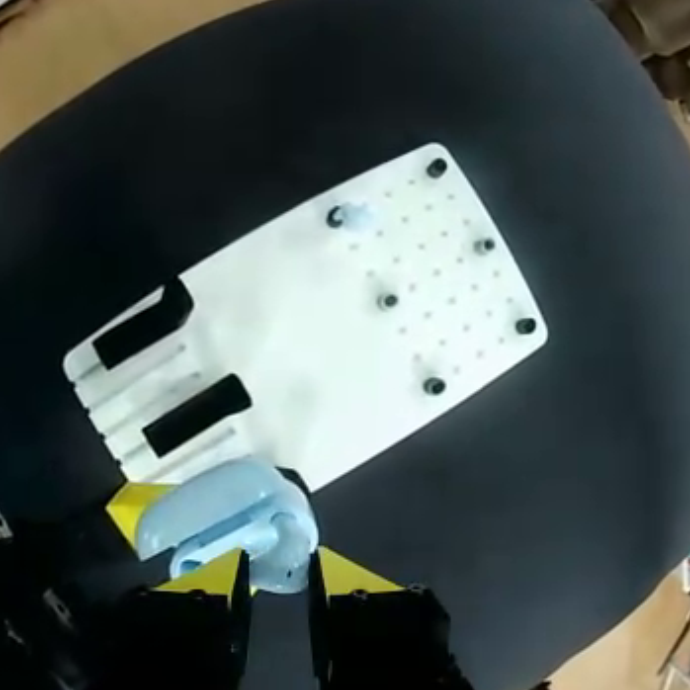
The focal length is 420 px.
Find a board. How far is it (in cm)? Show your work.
Position in the image: (325, 327)
Edge pixels: (242, 238), (372, 455)
Size in pixels = √((372 − 242)² + (455 − 238)²) = 253 px
Physical size ≈ 15.8 cm
Distance from the camera = focal length × physical size / size in pixels = 420 × 15.8 / 253 = 26.2 cm
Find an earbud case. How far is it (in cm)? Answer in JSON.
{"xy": [222, 515], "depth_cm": 12.4}
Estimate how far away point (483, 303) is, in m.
0.253
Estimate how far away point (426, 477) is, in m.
0.271
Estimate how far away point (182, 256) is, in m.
0.247
